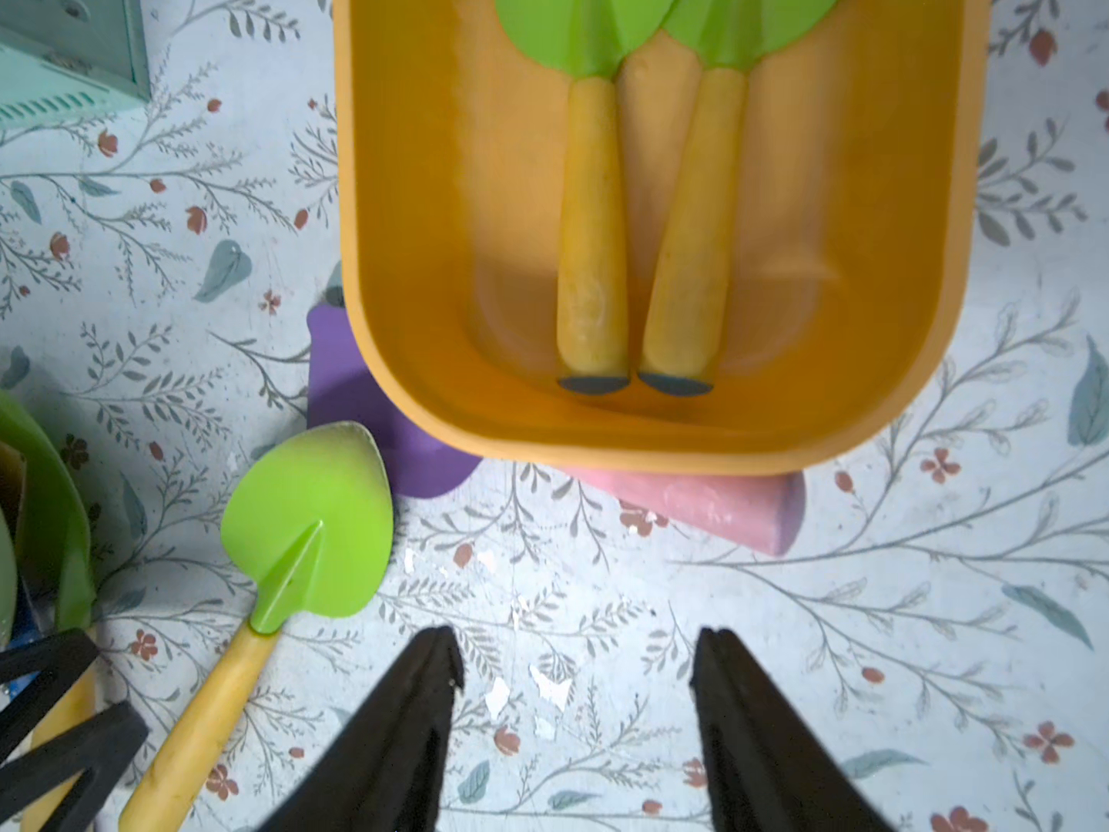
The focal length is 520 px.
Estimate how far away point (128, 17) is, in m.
0.226
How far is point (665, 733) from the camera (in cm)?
21.7
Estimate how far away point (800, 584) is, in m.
0.203
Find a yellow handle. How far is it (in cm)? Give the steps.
Location: (691, 278)
Opposite edges: (671, 394), (733, 69)
Apparent span = √((733 - 671)² + (394 - 69)²) = 331 px
Real span ≈ 10.3 cm
Depth = focal length × real span / apparent span = 520 × 10.3 / 331 = 16.2 cm
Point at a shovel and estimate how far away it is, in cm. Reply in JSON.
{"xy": [306, 518], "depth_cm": 22.8}
